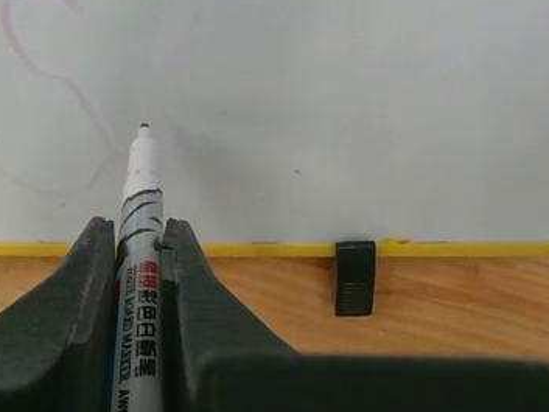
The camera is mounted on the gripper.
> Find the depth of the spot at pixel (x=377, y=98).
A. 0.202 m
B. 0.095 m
A. 0.202 m
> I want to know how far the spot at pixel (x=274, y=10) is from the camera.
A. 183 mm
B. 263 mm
A. 183 mm
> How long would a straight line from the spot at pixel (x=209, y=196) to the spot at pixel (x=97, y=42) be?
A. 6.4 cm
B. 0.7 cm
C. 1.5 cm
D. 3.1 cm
A. 6.4 cm
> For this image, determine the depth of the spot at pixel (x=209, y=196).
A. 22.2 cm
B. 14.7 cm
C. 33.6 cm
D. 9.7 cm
A. 22.2 cm
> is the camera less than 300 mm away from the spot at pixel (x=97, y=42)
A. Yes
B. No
A. Yes
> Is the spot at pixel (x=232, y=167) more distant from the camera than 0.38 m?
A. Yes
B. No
B. No
